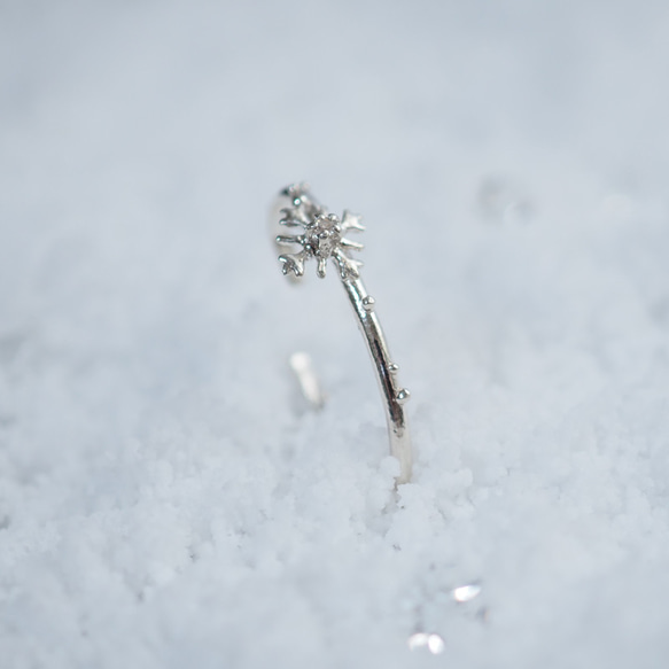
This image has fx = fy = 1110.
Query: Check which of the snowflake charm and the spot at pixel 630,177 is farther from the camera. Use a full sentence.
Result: Given the snowflake charm and the spot at pixel 630,177, the farther one from the lens is the spot at pixel 630,177.
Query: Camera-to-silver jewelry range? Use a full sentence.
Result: The silver jewelry appears at a camera distance of 2.3 inches.
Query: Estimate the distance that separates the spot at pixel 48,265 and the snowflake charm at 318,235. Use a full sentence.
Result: The straight-line distance between the spot at pixel 48,265 and the snowflake charm at 318,235 is 1.1 inches.
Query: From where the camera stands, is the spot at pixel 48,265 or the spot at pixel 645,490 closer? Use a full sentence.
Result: The spot at pixel 48,265 and the spot at pixel 645,490 differ in depth, and the closer of them is the spot at pixel 645,490.
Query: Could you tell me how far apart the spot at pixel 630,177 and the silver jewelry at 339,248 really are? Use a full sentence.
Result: Between the spot at pixel 630,177 and the silver jewelry at 339,248, the distance is 1.2 inches.
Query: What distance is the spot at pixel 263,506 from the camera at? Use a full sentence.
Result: Measured from the camera, the spot at pixel 263,506 is 2.3 inches away.
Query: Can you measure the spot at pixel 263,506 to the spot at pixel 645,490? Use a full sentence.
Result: Going straight from the spot at pixel 263,506 to the spot at pixel 645,490 covers 0.8 inches.
